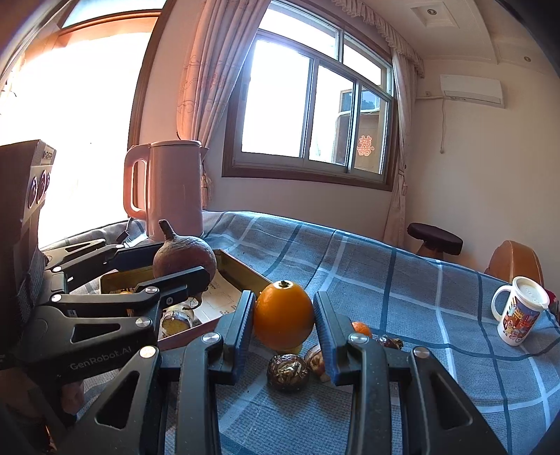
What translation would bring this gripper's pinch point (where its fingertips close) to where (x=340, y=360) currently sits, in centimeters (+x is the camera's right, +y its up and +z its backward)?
(2.1, -0.8, 6.0)

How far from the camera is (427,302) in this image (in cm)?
30.4

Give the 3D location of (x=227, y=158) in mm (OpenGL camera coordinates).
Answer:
(-310, 472, -1130)

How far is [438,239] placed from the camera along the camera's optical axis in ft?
5.019

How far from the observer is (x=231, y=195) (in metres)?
1.222

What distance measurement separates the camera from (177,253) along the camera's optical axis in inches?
5.47

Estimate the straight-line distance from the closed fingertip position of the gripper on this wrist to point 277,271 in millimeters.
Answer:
248

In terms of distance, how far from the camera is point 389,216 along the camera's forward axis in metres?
2.178

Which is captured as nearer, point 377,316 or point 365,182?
point 377,316

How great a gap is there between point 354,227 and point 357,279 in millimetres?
1714

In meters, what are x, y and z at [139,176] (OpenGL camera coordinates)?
(-0.732, 0.331, -0.893)

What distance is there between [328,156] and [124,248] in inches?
69.21

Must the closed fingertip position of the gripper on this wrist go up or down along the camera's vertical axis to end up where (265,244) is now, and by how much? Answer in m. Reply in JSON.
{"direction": "up", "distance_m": 0.030}

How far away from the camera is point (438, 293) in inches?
12.06

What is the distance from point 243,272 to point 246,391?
0.561 ft

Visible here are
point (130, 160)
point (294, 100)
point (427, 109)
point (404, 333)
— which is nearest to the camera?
point (404, 333)

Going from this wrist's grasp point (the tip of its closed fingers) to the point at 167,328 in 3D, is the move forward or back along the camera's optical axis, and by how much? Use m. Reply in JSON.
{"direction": "forward", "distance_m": 0.065}

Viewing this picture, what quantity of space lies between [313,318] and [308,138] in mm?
1547

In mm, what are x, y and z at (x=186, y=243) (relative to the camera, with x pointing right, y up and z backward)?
(-70, -2, -146)

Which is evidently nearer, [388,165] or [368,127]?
[368,127]

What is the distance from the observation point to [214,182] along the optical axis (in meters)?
1.129

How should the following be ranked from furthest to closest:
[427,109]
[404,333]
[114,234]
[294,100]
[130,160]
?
[427,109], [294,100], [114,234], [130,160], [404,333]

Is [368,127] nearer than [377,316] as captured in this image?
No

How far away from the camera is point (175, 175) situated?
0.386 meters

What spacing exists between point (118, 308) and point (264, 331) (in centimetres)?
7.8

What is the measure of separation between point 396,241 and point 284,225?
6.937ft

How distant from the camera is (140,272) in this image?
0.830 feet
